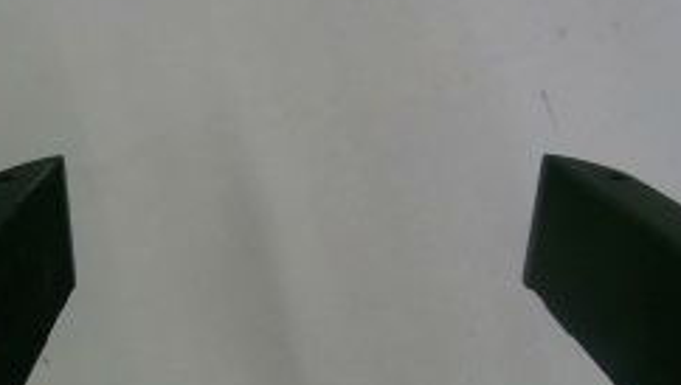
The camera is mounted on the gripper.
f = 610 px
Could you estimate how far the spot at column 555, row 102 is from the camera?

246 mm

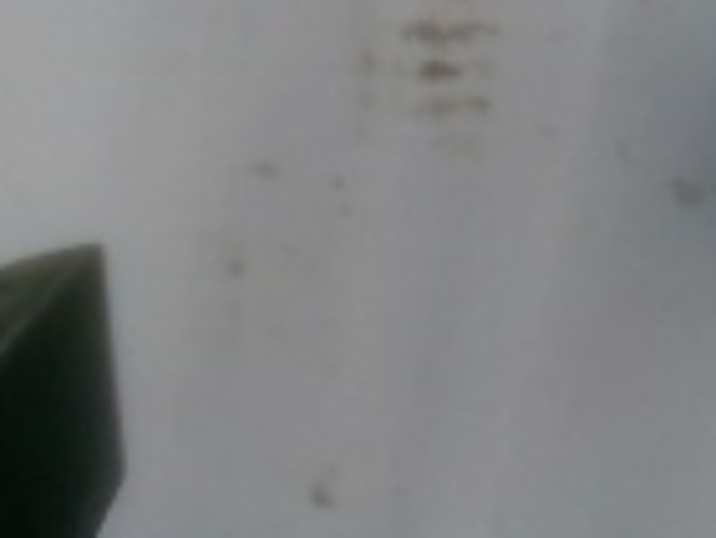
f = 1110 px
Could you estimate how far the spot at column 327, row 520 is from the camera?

347 mm

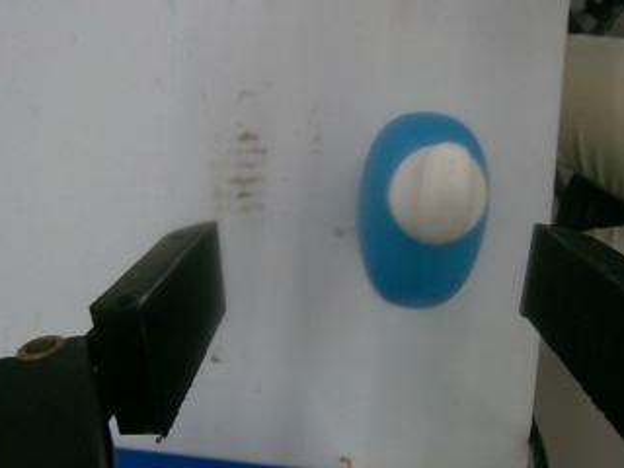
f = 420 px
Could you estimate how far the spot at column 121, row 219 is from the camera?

351 mm

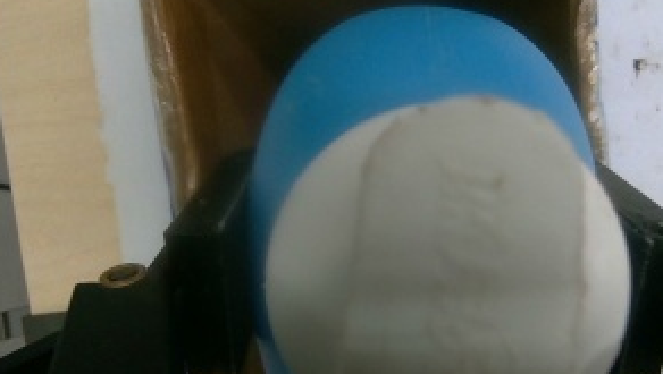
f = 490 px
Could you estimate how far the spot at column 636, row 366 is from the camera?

78 mm

